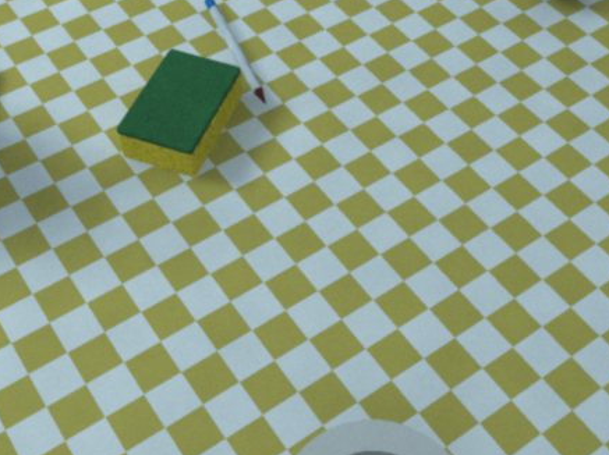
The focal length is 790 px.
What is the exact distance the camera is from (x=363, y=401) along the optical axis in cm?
53.3

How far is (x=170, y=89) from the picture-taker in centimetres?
65.5

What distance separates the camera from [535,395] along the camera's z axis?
0.537 metres

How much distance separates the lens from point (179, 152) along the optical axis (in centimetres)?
62.5

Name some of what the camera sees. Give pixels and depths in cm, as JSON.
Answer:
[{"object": "pen", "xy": [234, 49], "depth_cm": 72.3}, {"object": "sponge", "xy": [180, 113], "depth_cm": 64.0}]

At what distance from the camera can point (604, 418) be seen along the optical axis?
528 mm
